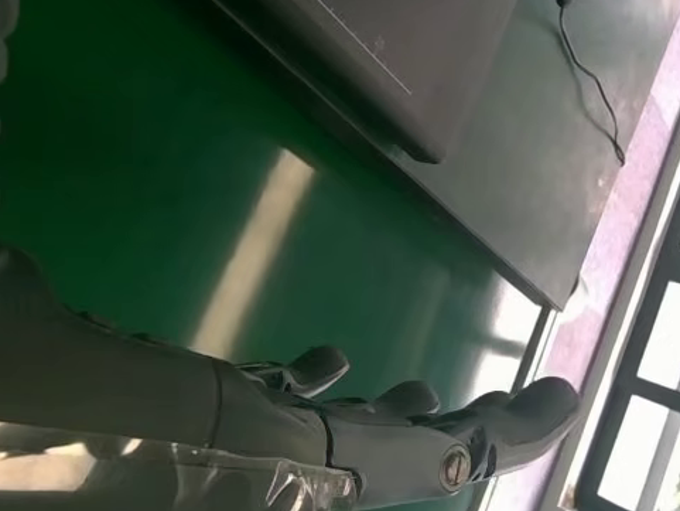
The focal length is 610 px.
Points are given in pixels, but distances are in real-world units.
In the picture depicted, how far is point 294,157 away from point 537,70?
26.5 cm

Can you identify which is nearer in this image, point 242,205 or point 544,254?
point 242,205

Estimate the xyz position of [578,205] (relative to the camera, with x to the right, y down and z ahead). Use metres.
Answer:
(0.267, -0.055, 0.652)

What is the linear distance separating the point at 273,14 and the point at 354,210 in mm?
181

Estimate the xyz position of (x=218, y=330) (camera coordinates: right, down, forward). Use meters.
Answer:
(-0.077, 0.049, 0.410)

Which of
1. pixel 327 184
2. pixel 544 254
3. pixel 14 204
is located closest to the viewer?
pixel 14 204

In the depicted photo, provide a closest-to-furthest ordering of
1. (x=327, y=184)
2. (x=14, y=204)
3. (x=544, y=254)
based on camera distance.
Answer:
1. (x=14, y=204)
2. (x=327, y=184)
3. (x=544, y=254)

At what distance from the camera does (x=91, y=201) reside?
1.109ft

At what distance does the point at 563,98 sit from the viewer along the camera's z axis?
0.581 metres

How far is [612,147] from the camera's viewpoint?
2.218 ft

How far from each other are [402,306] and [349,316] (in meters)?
0.063

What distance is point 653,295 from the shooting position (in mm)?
2788

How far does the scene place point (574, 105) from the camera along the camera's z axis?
1.961 feet

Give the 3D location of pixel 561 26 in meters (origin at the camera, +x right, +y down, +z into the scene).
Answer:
(0.208, -0.215, 0.545)

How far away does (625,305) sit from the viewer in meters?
2.620

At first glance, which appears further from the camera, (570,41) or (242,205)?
(570,41)

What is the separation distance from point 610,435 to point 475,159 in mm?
2636

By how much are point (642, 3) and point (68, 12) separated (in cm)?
60.8

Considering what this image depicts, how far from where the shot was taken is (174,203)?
0.370m

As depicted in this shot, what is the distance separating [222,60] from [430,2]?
13.2cm

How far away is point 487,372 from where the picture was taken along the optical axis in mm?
665

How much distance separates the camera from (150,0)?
330 mm

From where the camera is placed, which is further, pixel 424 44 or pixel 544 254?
pixel 544 254
